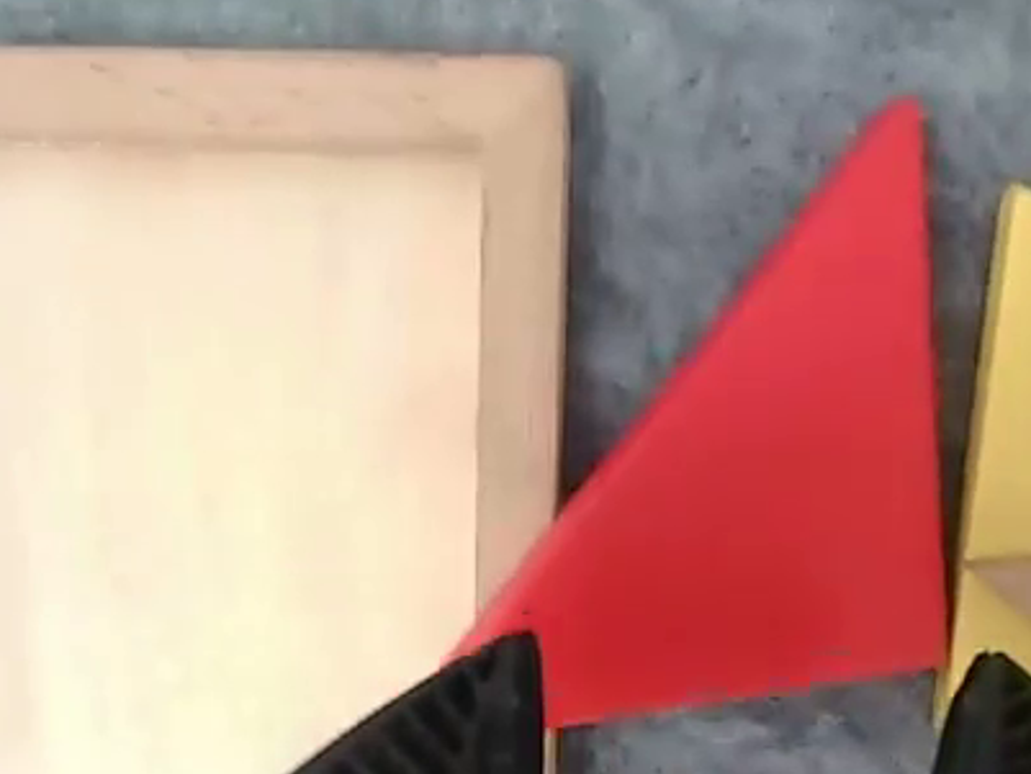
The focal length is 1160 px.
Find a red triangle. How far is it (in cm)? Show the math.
Location: (749, 554)
Edges: (679, 371), (942, 578)
Size in pixels = √((942 − 679)² + (578 − 371)²) = 335 px
Actual size ≈ 4.2 cm
Distance = focal length × actual size / size in pixels = 1160 × 4.2 / 335 = 14.5 cm
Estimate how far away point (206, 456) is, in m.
0.155
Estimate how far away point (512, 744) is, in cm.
11.7
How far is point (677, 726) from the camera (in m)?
0.156
